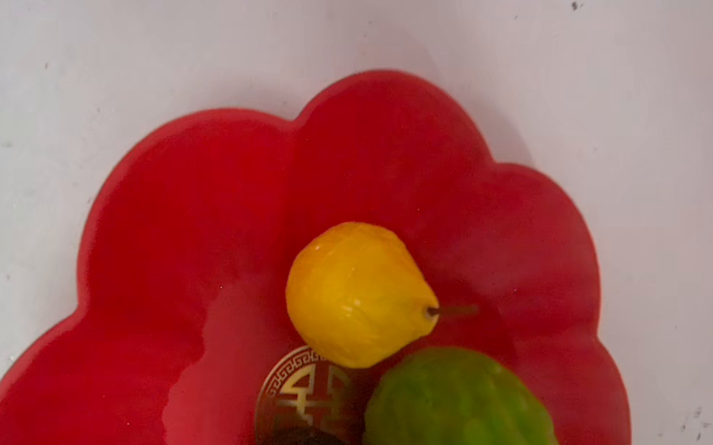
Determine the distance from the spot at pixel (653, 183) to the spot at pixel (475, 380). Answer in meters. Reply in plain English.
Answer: The estimated distance from the spot at pixel (475, 380) to the spot at pixel (653, 183) is 0.215m.
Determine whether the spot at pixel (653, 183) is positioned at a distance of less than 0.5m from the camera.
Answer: Yes
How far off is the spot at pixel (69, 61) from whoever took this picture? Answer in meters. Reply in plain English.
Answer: Relative to the camera, the spot at pixel (69, 61) sits at a depth of 0.169m.
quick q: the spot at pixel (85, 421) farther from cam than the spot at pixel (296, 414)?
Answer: No
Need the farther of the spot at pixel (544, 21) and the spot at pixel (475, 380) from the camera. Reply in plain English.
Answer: Given the spot at pixel (544, 21) and the spot at pixel (475, 380), the farther one from the lens is the spot at pixel (544, 21).
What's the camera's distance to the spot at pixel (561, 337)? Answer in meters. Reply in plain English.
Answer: The distance from the camera to the spot at pixel (561, 337) comes out to 0.236m.
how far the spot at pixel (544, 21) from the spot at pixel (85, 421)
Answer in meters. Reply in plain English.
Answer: The distance separating the spot at pixel (544, 21) and the spot at pixel (85, 421) is roughly 0.297m.
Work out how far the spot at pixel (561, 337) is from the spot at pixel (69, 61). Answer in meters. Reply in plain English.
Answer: A straight line from the spot at pixel (561, 337) to the spot at pixel (69, 61) would be 0.235m long.
